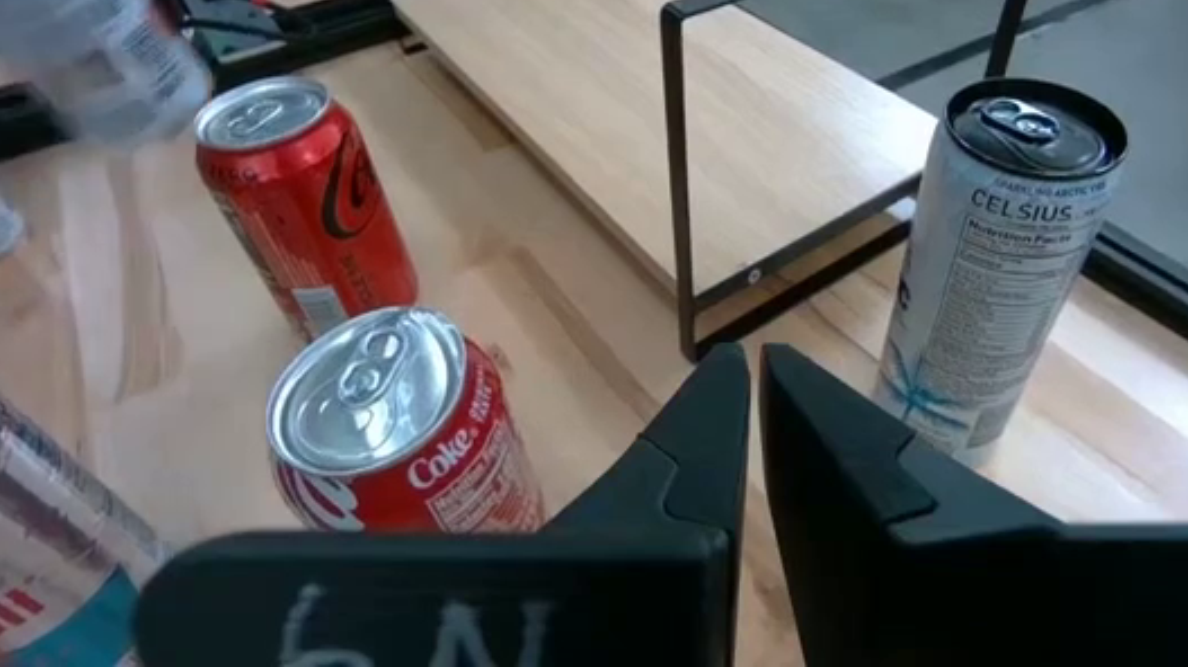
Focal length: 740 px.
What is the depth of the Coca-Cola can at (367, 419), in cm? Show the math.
True size ~ 6.3 cm
Endpoints: (269, 419), (510, 419)
Apparent size = 510 - 269 = 241 px
Depth = focal length * true size / apparent size = 740 * 6.3 / 241 = 19.3 cm
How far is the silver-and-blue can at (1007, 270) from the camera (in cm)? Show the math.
True size ~ 5.2 cm
Endpoints: (913, 230), (1064, 295)
Apparent size = sqrt((1064 - 913)**2 + (295 - 230)**2) = 164 px
Depth = focal length * true size / apparent size = 740 * 5.2 / 164 = 23.5 cm
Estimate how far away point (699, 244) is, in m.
0.352
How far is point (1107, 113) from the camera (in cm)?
22.6
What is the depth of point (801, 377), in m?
0.091
